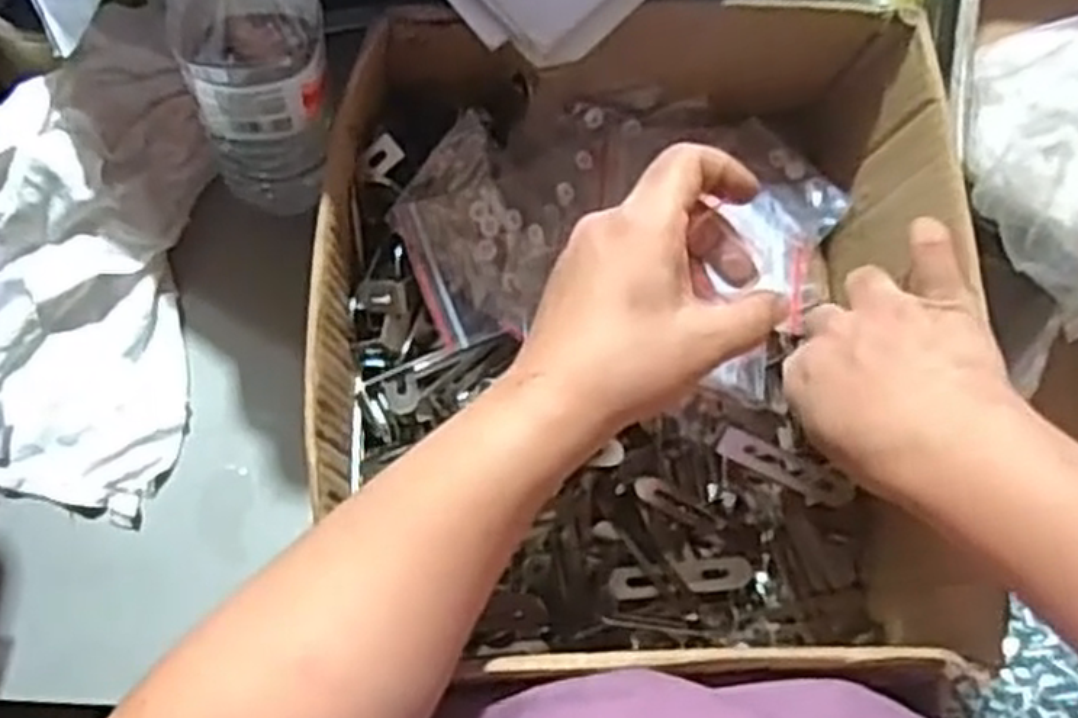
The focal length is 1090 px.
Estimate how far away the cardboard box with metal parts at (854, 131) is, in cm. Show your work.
Edge pixels: (308, 277), (979, 277)
Real size: about 31.3 cm
Apparent size = 979 - 308 = 671 px
Depth = focal length * real size / apparent size = 1090 * 31.3 / 671 = 50.8 cm
